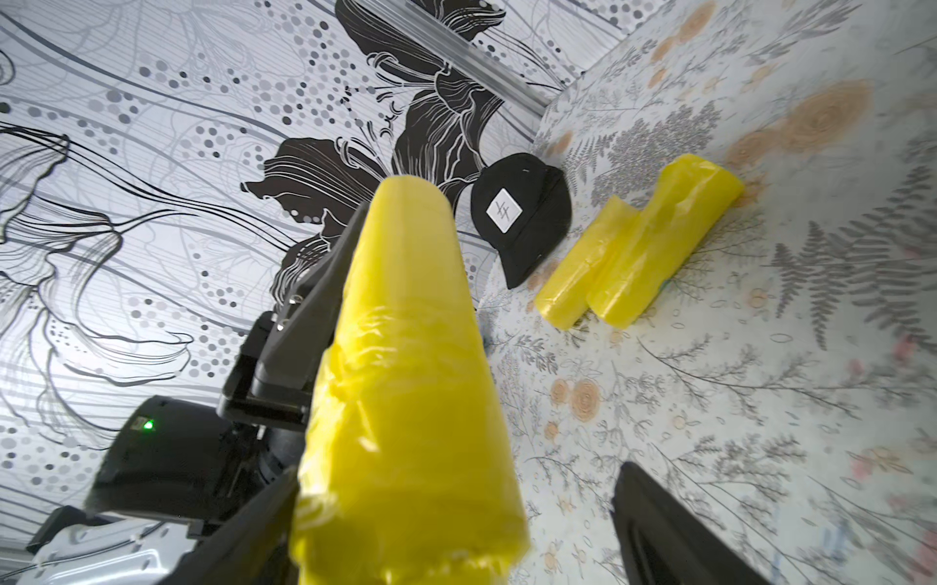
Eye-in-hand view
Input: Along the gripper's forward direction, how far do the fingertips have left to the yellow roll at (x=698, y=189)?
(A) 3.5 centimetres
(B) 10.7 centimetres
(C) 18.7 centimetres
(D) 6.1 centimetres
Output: C
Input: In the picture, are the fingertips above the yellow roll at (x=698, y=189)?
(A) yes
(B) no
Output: B
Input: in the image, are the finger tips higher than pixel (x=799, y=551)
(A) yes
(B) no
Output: A
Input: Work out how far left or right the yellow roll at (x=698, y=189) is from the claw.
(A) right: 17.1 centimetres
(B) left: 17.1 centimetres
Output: A
